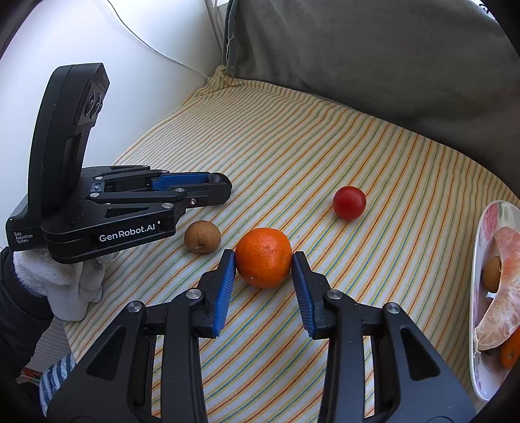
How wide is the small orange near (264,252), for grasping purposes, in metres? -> I'd put it at 0.033 metres.
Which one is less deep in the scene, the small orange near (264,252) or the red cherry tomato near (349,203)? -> The small orange is closer.
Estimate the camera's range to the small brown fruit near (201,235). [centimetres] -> It's about 13.8 centimetres away.
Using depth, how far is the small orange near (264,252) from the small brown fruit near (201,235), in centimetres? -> Estimated: 5.4 centimetres.
